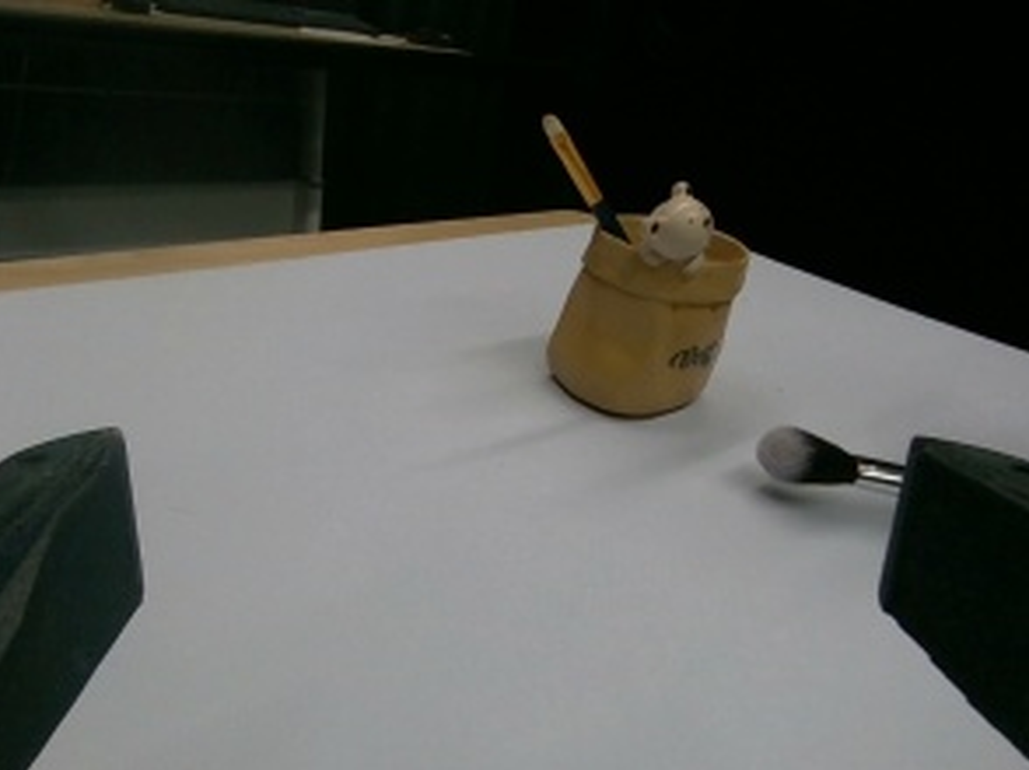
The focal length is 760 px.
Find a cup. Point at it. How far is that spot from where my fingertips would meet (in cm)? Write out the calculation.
Where the fingertips would meet: pixel (500, 471), depth: about 11.4 cm
Cup: pixel (645, 323), depth: about 33.5 cm
Ahead = object depth - fingertip depth = 33.5 - 11.4 = 22.1 cm
Right of the fingertips: about 8.3 cm
Down from the fingertips: about -5.0 cm
Distance = sqrt(ahead^2 + right^2 + down^2) = sqrt(22.1^2 + 8.3^2 + (-5.0)^2) = 24.1 cm
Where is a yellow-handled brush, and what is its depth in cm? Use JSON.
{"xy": [575, 166], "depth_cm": 33.3}
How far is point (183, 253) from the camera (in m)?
0.507
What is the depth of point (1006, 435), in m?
0.401
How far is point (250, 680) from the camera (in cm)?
20.2
